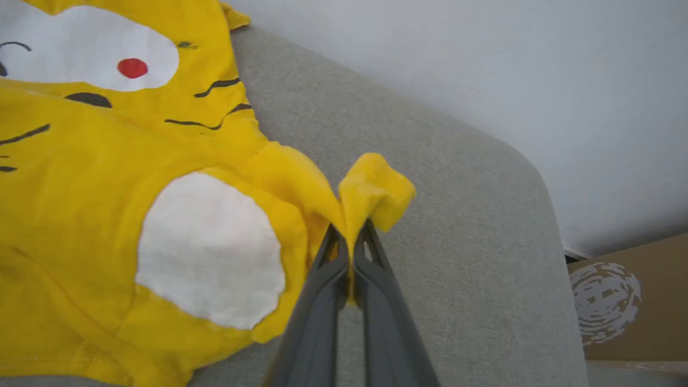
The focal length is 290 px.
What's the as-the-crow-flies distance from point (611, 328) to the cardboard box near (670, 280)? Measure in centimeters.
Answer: approx 16.2 centimeters
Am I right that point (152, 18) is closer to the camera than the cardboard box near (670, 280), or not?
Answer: yes
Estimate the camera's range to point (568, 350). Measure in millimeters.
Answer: The camera is 280 millimeters from point (568, 350).
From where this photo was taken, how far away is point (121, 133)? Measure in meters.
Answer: The camera is 0.139 meters from point (121, 133).
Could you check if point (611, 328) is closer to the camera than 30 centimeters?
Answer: no
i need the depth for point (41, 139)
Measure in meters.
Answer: It's 0.135 meters away.
